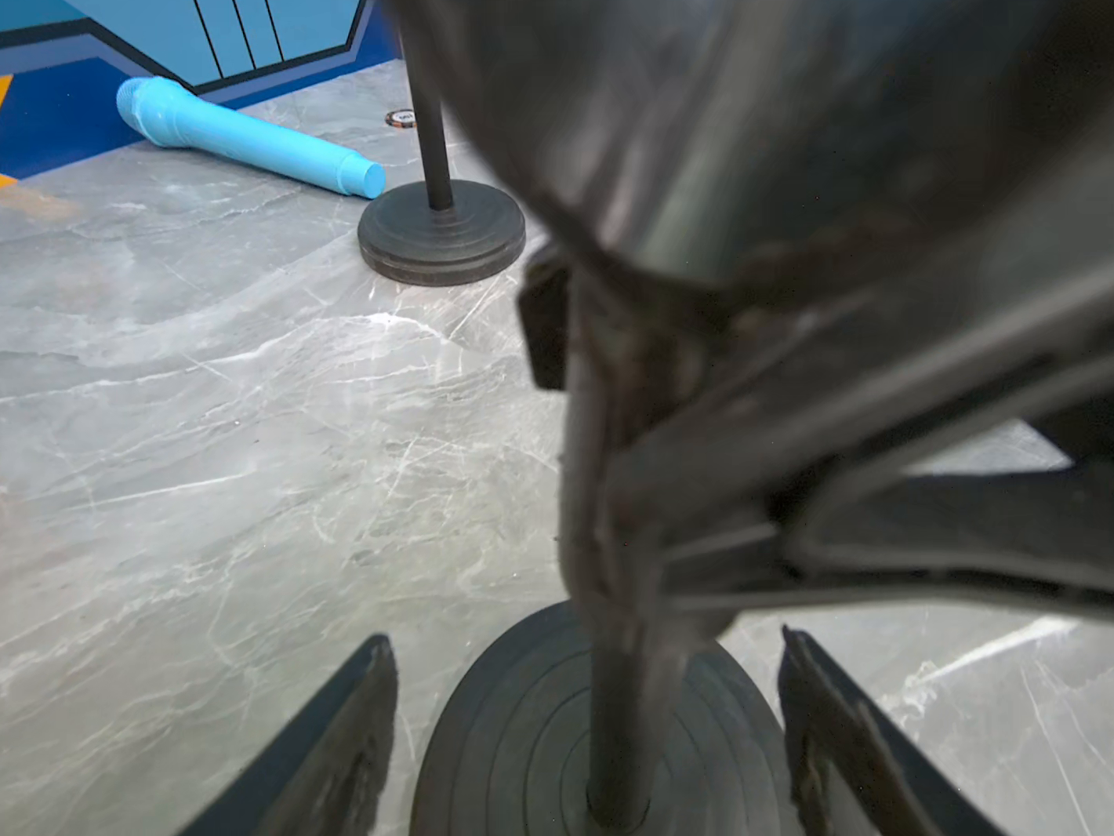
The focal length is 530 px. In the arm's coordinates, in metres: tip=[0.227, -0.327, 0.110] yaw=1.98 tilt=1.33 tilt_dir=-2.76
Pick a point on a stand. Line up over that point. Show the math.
Stand: pixel (506, 757)
Going straight down, the gripper lands at: (568, 795)
Offset right in the picture ~ -0.019 m
Offset up in the picture ~ 0.008 m
Picture right, in the arm's axes = (cos(yaw), sin(yaw)) = (cos(1.98), sin(1.98)) = (-0.398, 0.917)
Picture up, in the arm's axes = (-sin(yaw), cos(yaw)) = (-0.917, -0.398)
Move = offset right * picture right + offset up * picture up = -0.019 * (-0.398, 0.917) + 0.008 * (-0.917, -0.398) = (0.000, -0.021) m
Target = tip + move = (0.227, -0.327) + (0.000, -0.021) = (0.227, -0.348) m
Distance to move = sqrt(0.000**2 + (-0.021)**2) = 0.021 m
Lined up before the move (within 0.02 m)? 0.021 >= 0.02, so no
